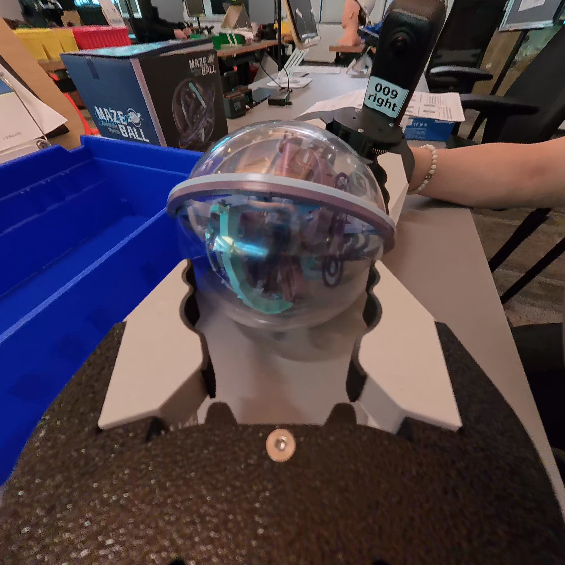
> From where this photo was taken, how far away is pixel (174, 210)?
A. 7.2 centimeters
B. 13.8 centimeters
B.
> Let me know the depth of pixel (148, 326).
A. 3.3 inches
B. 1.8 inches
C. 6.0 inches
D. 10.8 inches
A.
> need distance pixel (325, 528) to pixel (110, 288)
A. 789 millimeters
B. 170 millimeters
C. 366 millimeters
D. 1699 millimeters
B.
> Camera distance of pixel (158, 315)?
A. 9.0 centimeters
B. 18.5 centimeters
A.
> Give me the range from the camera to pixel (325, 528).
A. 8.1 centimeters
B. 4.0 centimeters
B.
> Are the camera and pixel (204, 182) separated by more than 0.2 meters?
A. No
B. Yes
A.
